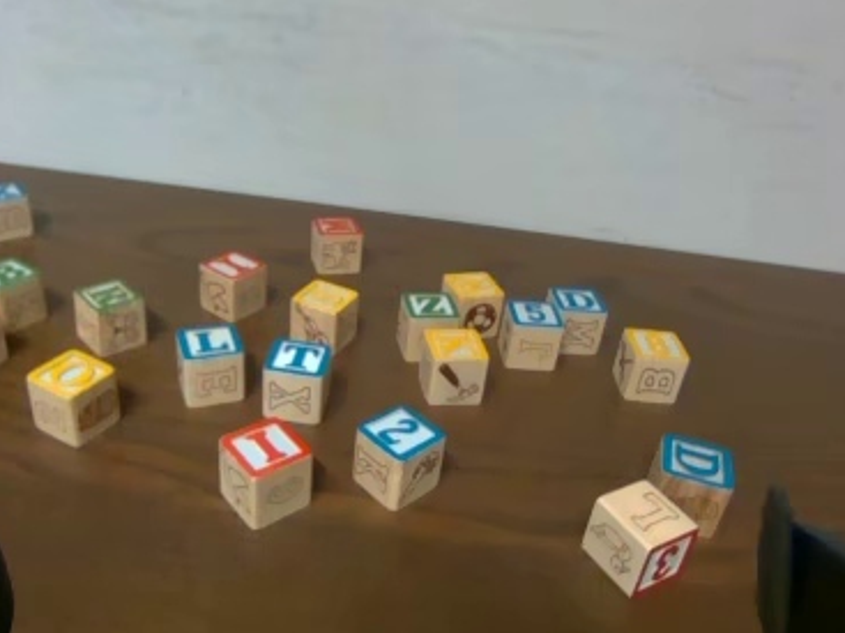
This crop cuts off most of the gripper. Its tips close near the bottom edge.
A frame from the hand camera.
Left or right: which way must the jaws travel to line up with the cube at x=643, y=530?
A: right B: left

A

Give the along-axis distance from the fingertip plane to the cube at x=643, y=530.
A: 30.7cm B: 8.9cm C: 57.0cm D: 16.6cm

D

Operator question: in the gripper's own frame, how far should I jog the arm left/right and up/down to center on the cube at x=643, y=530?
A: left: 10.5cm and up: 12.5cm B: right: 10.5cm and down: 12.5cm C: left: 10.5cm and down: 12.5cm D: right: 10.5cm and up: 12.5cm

B

